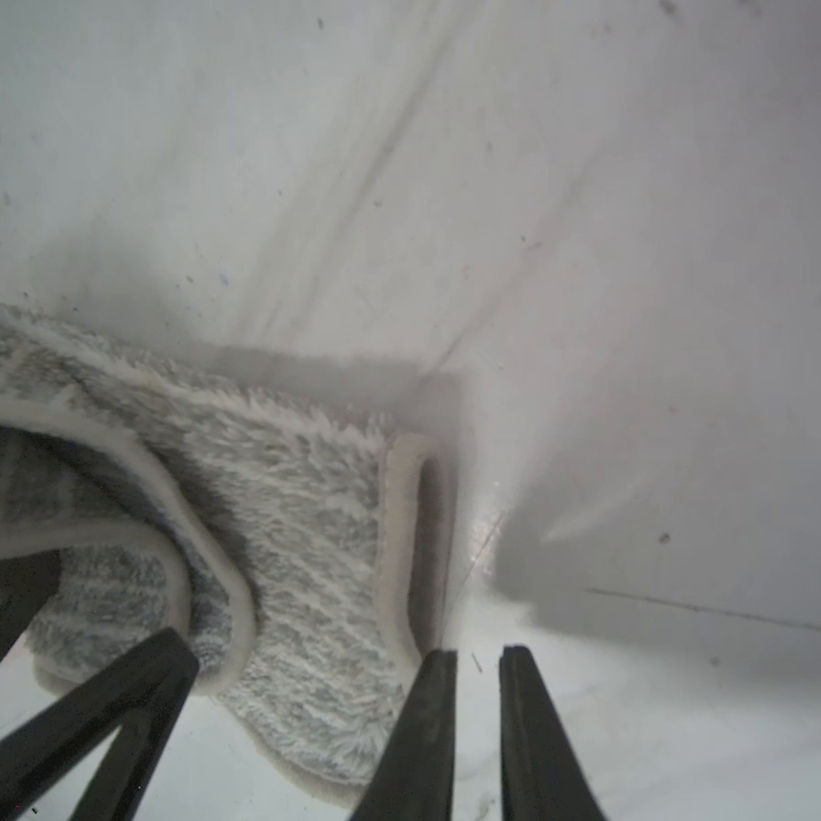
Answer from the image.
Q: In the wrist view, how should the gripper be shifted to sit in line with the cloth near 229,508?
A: 2.4 inches left / 0.7 inches up
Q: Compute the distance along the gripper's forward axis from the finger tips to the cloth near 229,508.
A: 1.1 inches
